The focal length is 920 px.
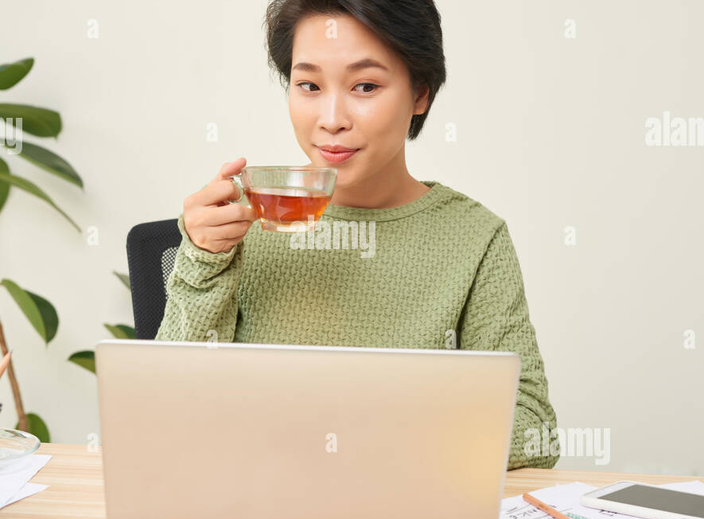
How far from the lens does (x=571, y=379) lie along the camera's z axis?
283 cm

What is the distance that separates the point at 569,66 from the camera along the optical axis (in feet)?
9.15

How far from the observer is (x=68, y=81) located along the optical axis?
2906 millimetres

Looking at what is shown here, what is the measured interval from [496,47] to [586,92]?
12.0 inches

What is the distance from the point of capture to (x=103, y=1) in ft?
9.48

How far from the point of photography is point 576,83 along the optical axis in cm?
279

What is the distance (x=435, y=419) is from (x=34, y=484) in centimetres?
57

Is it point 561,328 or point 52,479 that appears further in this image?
point 561,328

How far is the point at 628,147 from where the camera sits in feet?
9.11

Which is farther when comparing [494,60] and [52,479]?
[494,60]

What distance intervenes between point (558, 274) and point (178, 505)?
210 centimetres

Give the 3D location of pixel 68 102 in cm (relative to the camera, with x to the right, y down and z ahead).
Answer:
(-90, -50, 291)

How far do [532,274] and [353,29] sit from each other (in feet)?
4.95

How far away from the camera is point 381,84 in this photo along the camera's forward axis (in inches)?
59.1

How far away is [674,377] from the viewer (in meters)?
2.81

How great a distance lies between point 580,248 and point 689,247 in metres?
0.32

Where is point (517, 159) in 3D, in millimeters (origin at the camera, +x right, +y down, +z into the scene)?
(506, -305, 2821)

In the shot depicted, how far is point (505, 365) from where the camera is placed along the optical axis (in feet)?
2.84

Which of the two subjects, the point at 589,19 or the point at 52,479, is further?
the point at 589,19

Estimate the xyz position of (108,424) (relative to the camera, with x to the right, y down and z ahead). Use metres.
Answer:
(-0.23, 0.16, 0.87)

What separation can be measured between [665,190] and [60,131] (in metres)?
1.87
